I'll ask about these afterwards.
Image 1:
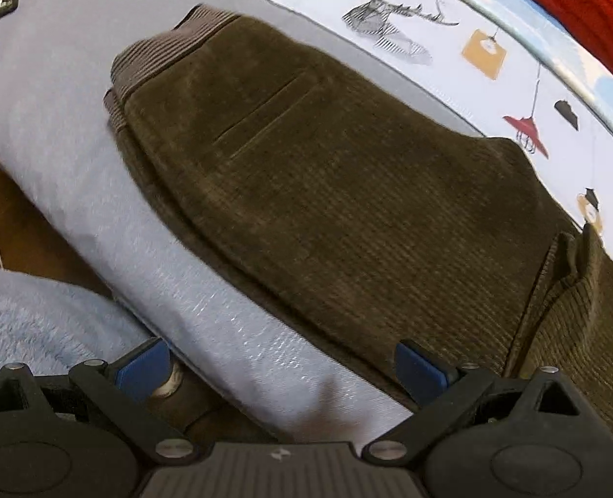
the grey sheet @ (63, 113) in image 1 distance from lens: 26.5 cm
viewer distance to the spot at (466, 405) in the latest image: 7.5 cm
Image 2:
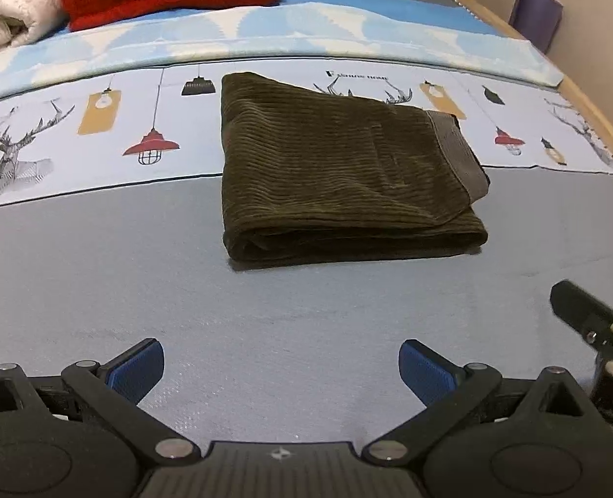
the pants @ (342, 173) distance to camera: 41.3 cm
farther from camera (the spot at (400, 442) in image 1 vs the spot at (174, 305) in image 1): the spot at (174, 305) in image 1
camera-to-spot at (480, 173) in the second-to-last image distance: 30.8 cm
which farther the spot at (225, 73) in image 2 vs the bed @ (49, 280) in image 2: the spot at (225, 73) in image 2
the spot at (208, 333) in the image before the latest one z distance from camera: 23.2 cm
